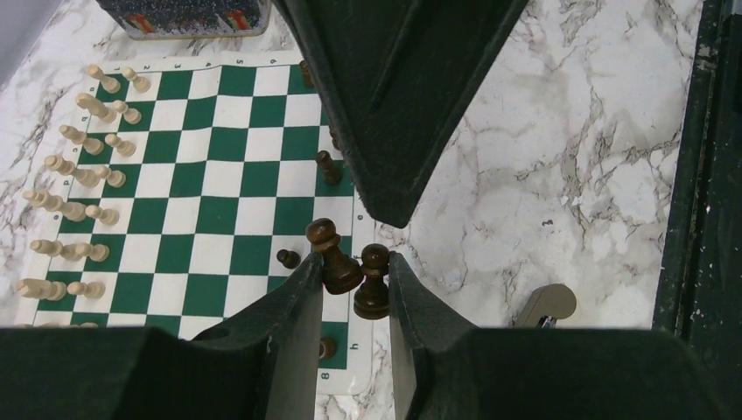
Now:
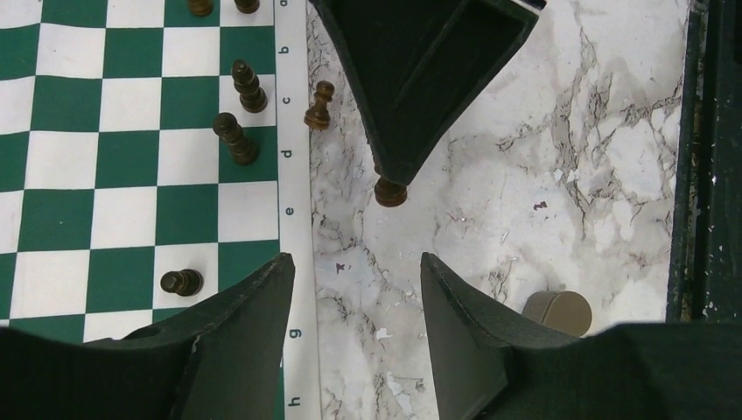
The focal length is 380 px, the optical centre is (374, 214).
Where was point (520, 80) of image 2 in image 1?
[537, 127]
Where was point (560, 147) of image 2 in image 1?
[567, 179]
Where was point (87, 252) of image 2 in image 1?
[233, 236]
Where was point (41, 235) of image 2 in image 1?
[208, 224]
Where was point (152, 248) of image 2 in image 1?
[270, 237]
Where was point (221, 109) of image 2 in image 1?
[320, 148]
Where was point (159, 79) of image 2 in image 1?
[282, 128]
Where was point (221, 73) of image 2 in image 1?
[321, 124]
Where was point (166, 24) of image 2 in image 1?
[289, 93]
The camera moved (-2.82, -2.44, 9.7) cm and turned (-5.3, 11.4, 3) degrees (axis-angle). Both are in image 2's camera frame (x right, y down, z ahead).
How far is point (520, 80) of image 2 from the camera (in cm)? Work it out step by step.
In image 1: (537, 127)
Lens distortion: small
Without the rotation = (537, 127) rotated by (5.3, -11.4, -3) degrees = (451, 89)
Parallax in x = 451 - 520 = -69 px
Pixels from centre = 451 - 374 = 77 px
Depth = (focal length * move right - pixels from centre * move ahead) / parallax = (380 * (-2.82) - 77 * 9.7) / (-69) = (-1071.6 - 746.9) / (-69) = -1818.5 / (-69) = 26.4 cm
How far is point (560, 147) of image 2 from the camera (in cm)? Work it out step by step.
In image 1: (567, 179)
Lens distortion: small
Without the rotation = (567, 179) rotated by (5.3, -11.4, -3) degrees = (479, 139)
Parallax in x = 479 - 560 = -81 px
Pixels from centre = 479 - 374 = 105 px
Depth = (focal length * move right - pixels from centre * move ahead) / parallax = (380 * (-2.82) - 105 * 9.7) / (-81) = (-1071.6 - 1018.5) / (-81) = -2090.1 / (-81) = 25.8 cm
